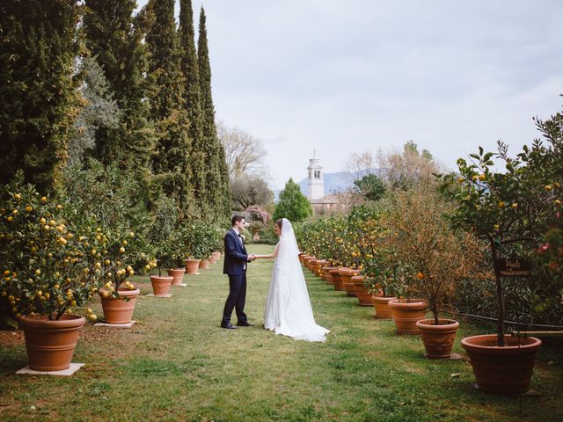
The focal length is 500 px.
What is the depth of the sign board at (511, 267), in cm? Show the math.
Edges: (496, 267), (530, 267)
Actual size ≈ 34.9 cm
Size in the image = 530 - 496 = 34 px
Distance = focal length × actual size / size in the image = 500 × 34.9 / 34 = 513.2 cm
